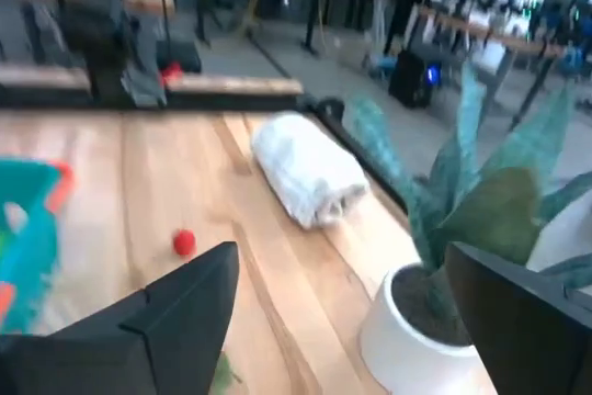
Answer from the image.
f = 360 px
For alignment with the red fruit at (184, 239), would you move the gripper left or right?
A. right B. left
B.
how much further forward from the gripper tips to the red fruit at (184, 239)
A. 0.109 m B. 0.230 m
B.
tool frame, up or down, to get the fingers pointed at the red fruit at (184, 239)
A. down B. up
A.
